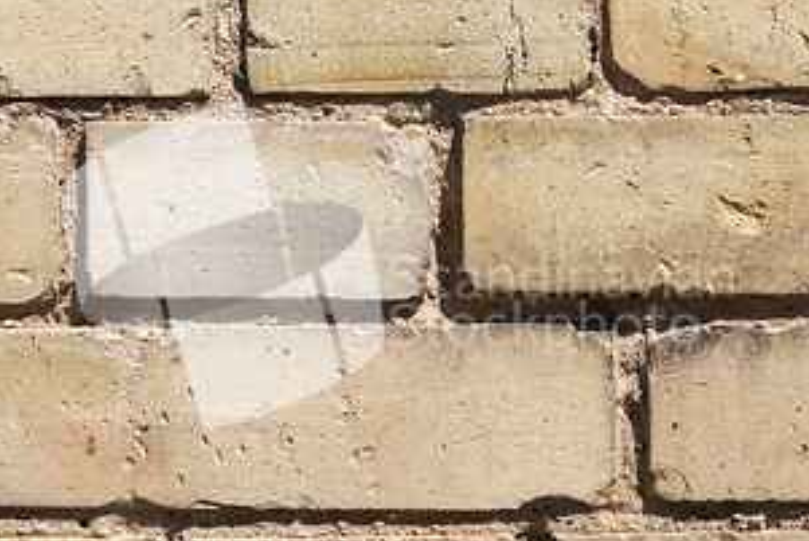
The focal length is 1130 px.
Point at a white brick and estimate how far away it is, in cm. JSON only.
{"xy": [286, 178], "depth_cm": 41.6}
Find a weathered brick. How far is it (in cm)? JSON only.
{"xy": [286, 450], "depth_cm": 42.0}
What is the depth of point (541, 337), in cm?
41.9
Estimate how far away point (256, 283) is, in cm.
41.8
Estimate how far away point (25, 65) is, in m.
0.42
